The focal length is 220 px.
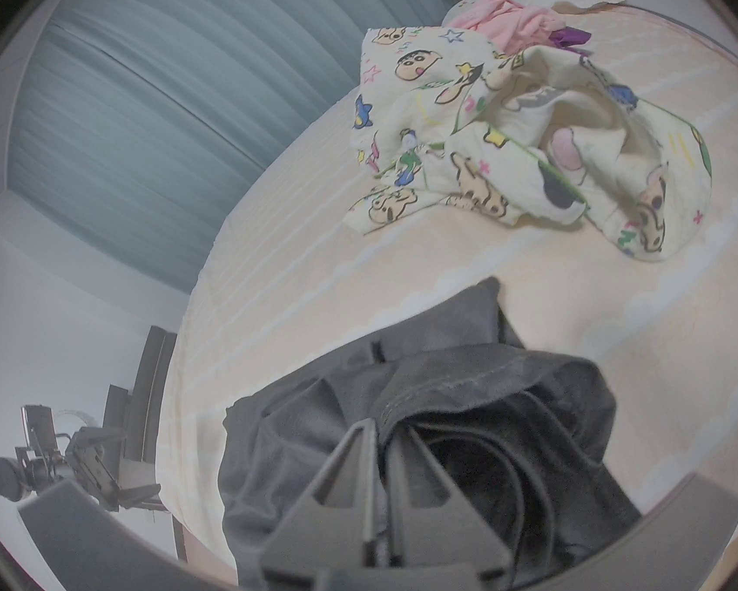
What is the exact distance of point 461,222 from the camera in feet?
0.535

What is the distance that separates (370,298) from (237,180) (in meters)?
1.690

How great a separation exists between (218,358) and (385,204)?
379 millimetres

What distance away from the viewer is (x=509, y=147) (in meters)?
0.101

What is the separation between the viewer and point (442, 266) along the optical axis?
0.517ft

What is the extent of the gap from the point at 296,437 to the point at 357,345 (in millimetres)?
72

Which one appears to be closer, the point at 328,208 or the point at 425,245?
the point at 425,245

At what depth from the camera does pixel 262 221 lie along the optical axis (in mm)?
536

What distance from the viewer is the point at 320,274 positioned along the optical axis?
24.9 centimetres

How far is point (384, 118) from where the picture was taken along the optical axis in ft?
0.699

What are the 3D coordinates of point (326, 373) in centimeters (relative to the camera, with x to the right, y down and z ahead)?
(-3.1, 5.6, 15.6)

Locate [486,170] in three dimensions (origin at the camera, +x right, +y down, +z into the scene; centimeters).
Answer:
(6.7, -7.2, 11.1)

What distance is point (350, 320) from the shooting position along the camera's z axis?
19.1cm

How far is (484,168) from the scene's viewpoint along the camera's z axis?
0.111m

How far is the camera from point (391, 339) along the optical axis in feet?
0.448

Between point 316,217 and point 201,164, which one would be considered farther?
point 201,164

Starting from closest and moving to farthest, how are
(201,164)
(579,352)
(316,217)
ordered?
(579,352) < (316,217) < (201,164)

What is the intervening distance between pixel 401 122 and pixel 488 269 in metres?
0.157

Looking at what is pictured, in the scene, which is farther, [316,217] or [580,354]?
[316,217]

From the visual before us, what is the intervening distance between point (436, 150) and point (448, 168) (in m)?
0.034

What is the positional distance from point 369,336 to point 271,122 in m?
1.568

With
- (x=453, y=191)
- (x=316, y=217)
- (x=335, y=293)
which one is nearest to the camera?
(x=453, y=191)

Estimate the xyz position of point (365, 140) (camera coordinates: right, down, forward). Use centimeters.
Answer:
(-0.5, -18.9, 24.5)
